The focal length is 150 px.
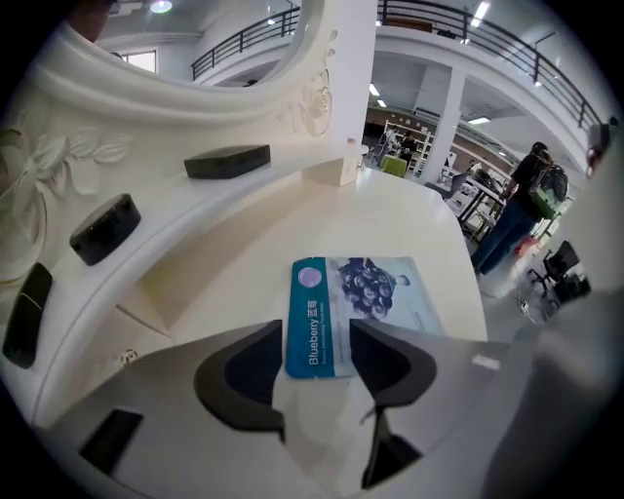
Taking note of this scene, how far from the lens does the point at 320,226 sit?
0.22 m

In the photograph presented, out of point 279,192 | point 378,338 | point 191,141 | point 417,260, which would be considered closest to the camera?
point 378,338

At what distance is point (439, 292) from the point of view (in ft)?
0.46

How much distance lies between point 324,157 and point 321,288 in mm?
186

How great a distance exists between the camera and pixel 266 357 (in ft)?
0.24

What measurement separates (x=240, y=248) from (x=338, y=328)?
146mm

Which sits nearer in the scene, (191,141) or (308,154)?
(191,141)

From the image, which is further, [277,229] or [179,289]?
[277,229]

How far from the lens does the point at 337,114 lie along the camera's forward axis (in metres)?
0.37

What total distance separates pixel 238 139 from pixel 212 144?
46mm

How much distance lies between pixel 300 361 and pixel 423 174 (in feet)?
9.98

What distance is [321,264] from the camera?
0.16m

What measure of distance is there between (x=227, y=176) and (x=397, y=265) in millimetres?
199

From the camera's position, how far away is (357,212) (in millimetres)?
253

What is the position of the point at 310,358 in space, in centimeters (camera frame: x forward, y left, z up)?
(9.5, 0.2, -8.1)

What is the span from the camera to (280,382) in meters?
0.08

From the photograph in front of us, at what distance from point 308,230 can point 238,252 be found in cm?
9.8

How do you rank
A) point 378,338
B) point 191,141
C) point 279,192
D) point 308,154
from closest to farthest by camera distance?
1. point 378,338
2. point 191,141
3. point 308,154
4. point 279,192

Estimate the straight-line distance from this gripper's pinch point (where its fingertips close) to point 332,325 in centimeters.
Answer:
1.3

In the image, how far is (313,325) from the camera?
11.4 cm

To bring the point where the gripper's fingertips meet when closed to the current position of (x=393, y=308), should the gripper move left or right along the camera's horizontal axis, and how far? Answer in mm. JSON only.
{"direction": "right", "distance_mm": 68}

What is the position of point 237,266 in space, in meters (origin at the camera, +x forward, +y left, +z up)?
(0.154, 0.085, -0.019)

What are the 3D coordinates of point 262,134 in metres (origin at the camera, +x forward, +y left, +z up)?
(0.211, 0.088, 0.198)

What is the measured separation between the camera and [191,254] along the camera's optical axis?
160 millimetres

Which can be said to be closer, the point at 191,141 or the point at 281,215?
the point at 191,141

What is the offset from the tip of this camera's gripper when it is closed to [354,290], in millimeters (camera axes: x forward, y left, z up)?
(28, -32, 13)

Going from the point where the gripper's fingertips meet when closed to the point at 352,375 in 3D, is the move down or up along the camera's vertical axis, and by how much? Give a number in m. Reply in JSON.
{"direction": "down", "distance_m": 0.039}
